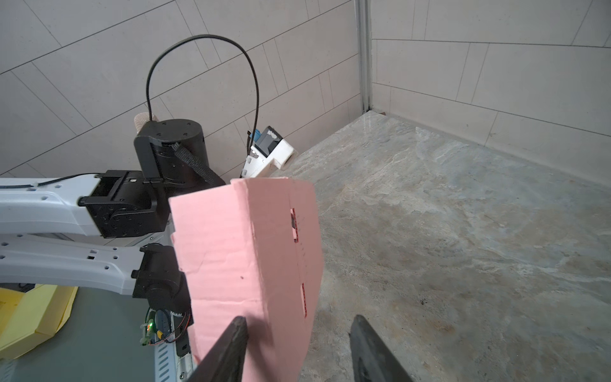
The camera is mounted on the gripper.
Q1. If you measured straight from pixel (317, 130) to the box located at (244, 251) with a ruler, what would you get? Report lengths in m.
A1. About 0.764 m

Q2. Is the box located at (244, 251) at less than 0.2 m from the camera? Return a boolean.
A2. True

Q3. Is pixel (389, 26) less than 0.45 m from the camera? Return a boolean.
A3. False

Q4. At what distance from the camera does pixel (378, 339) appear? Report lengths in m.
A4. About 0.077 m

